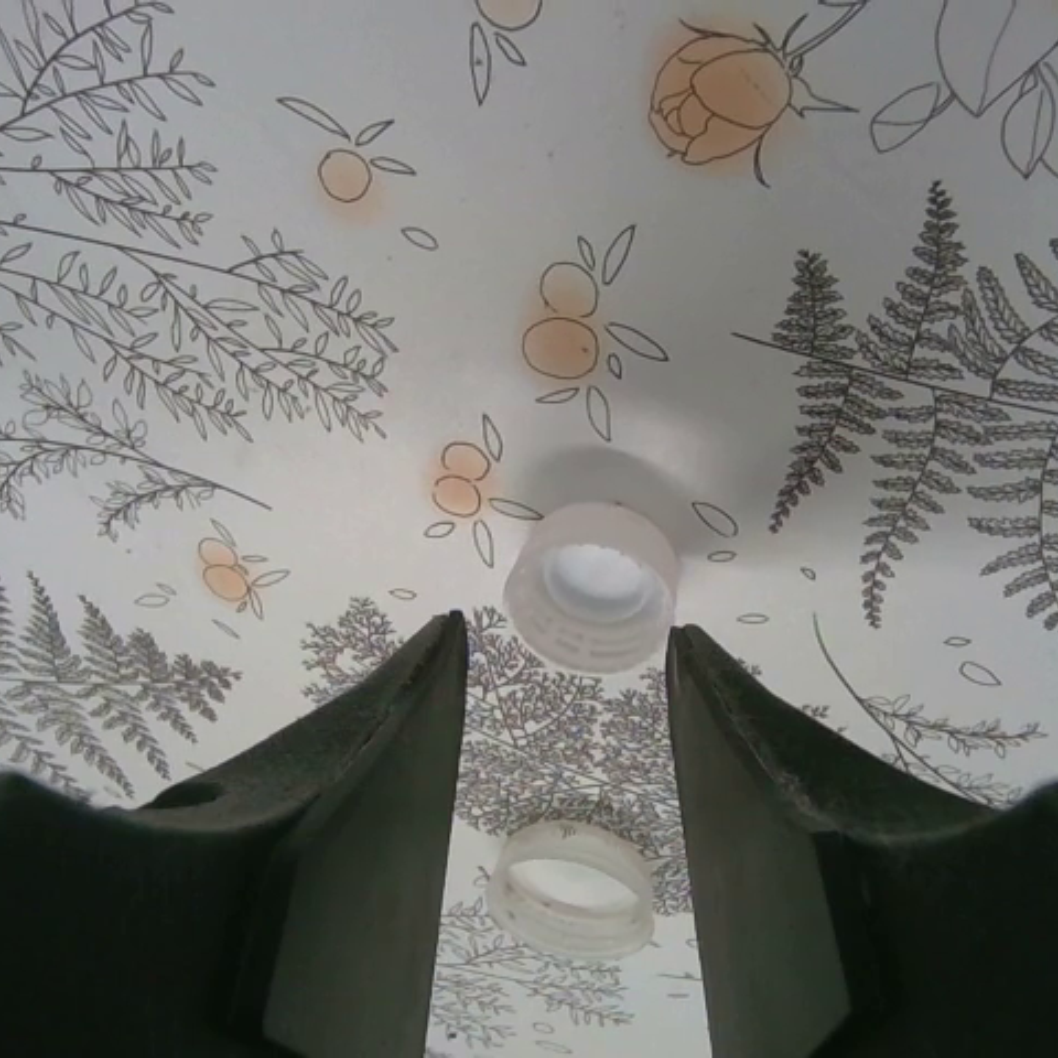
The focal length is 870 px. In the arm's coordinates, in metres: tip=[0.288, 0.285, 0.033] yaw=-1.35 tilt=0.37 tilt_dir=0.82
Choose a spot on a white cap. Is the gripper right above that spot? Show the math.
White cap: at (589, 585)
Where the gripper would land: (587, 577)
Offset right in the image: about 0.001 m
Offset up in the image: about -0.001 m
Image right, in the arm's axes = (cos(yaw), sin(yaw)) = (cos(-1.35), sin(-1.35)) = (0.219, -0.976)
Image up, in the arm's axes = (-sin(yaw), cos(yaw)) = (0.976, 0.219)
Move = offset right * image right + offset up * image up = 0.001 * (0.219, -0.976) + (-0.001) * (0.976, 0.219) = (-0.001, -0.001) m
Target = tip + move = (0.288, 0.285) + (-0.001, -0.001) = (0.287, 0.284) m
Length of the move = sqrt((-0.001)^2 + (-0.001)^2) = 0.001 m
Lined up (within 0.02 m)? 0.001 < 0.02, so yes
